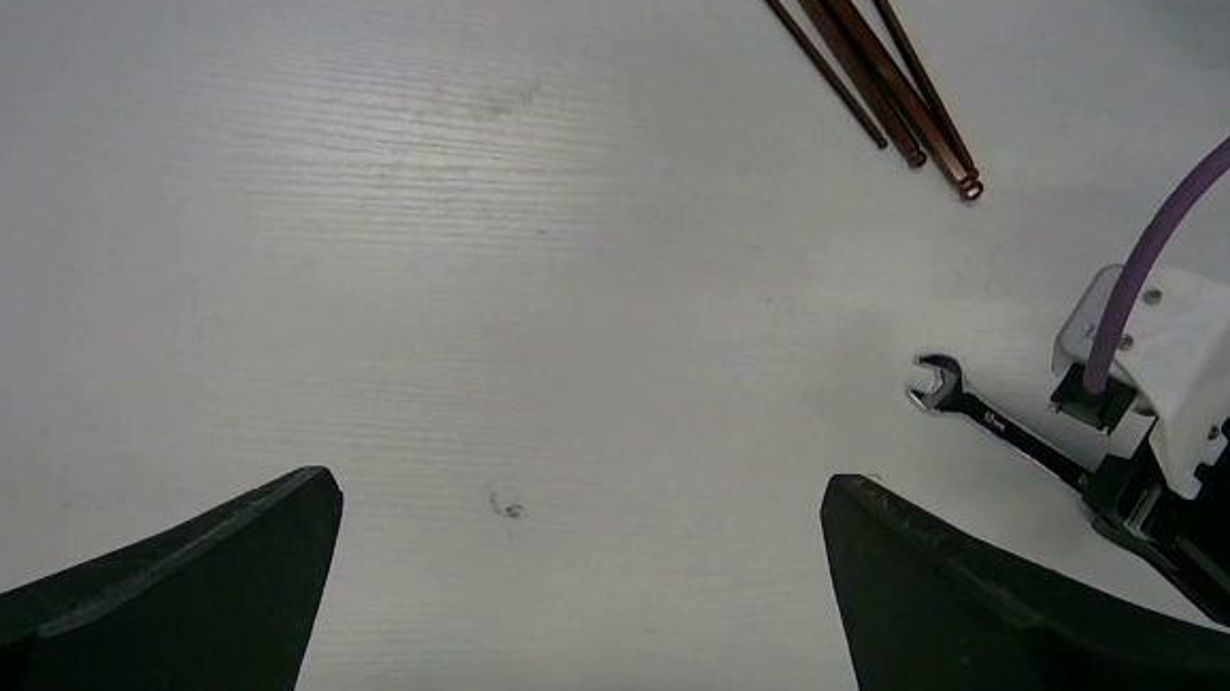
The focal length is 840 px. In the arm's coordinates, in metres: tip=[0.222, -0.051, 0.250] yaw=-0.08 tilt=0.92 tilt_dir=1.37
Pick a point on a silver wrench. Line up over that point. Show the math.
Silver wrench: at (948, 396)
Where the gripper would land: (521, 443)
Gap right in the picture ≈ 0.208 m
Gap up in the picture ≈ 0.022 m
Picture right, in the arm's axes = (cos(yaw), sin(yaw)) = (cos(-0.08), sin(-0.08)) = (0.997, -0.080)
Picture up, in the arm's axes = (-sin(yaw), cos(yaw)) = (0.080, 0.997)
Move = gap right * picture right + gap up * picture up = 0.208 * (0.997, -0.080) + 0.022 * (0.080, 0.997) = (0.209, 0.005) m
New position = tip + move = (0.222, -0.051) + (0.209, 0.005) = (0.431, -0.046) m
Length of the move = sqrt(0.209^2 + 0.005^2) = 0.209 m
Already lined up (within 0.02 m)? 0.209 >= 0.02, so no
